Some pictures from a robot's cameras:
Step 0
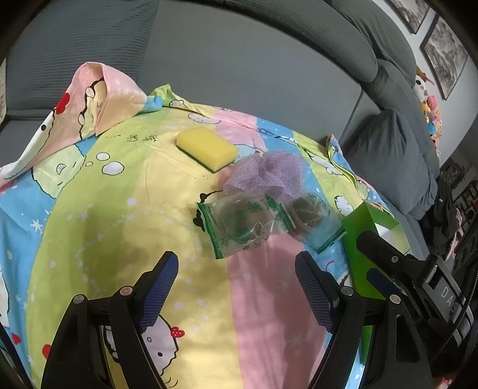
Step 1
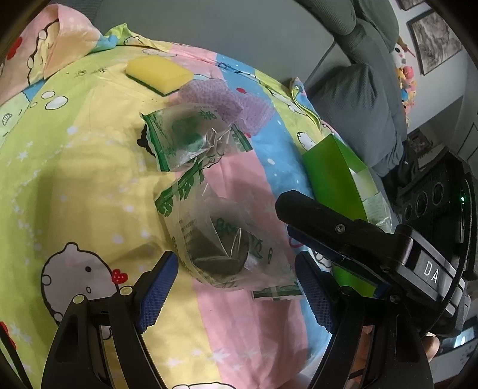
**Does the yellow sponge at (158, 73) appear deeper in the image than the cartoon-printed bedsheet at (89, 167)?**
yes

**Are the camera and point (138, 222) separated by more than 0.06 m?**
yes

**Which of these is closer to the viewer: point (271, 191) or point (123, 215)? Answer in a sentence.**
Pretty sure it's point (123, 215).

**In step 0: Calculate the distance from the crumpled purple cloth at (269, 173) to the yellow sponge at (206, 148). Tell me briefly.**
roughly 0.118 m

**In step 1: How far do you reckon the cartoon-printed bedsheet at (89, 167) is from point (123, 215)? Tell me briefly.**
0.058 m or so.

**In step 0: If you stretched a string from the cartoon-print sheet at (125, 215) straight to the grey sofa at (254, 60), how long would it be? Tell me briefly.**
0.492 m

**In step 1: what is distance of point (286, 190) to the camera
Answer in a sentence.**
It's about 0.243 m away.

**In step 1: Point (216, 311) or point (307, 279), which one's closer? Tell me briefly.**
Looks like point (307, 279).

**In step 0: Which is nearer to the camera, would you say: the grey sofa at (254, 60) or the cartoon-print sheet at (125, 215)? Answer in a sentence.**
The cartoon-print sheet is nearer.

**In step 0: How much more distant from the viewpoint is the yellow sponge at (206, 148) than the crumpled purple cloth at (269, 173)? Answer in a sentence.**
I'd say 0.059 m.

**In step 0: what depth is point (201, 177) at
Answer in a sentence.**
It's roughly 0.270 m from the lens.

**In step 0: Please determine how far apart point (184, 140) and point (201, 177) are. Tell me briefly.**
About 0.075 m.

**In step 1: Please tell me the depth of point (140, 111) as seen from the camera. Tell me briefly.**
0.178 m.

